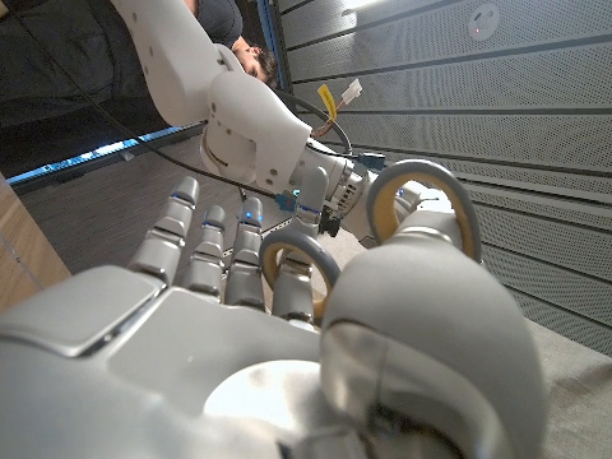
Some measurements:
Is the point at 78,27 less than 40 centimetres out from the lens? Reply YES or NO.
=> NO
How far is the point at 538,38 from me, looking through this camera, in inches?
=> 41.0 inches
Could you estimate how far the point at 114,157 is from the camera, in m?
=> 1.663 metres
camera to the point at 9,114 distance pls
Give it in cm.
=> 106.2 centimetres
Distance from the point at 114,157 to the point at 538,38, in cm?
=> 206.7 centimetres
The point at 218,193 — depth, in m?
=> 2.073 metres
